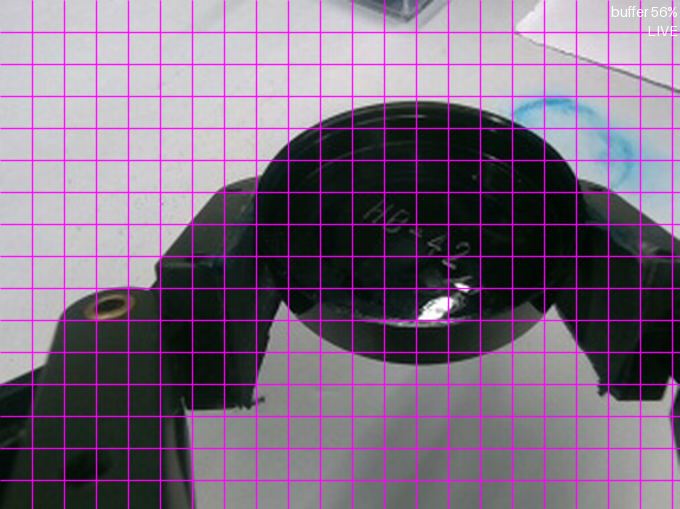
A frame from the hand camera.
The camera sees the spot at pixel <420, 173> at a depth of 11.2 centimetres.
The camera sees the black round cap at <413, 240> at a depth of 10.1 centimetres.
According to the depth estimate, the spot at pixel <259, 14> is 23.7 centimetres from the camera.
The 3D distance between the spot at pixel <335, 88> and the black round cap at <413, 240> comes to 12.3 centimetres.
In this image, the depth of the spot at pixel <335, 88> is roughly 20.4 centimetres.
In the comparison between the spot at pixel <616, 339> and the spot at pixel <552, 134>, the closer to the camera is the spot at pixel <616, 339>.
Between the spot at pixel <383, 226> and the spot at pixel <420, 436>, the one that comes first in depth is the spot at pixel <383, 226>.
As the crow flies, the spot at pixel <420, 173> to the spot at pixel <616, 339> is 5.3 centimetres.
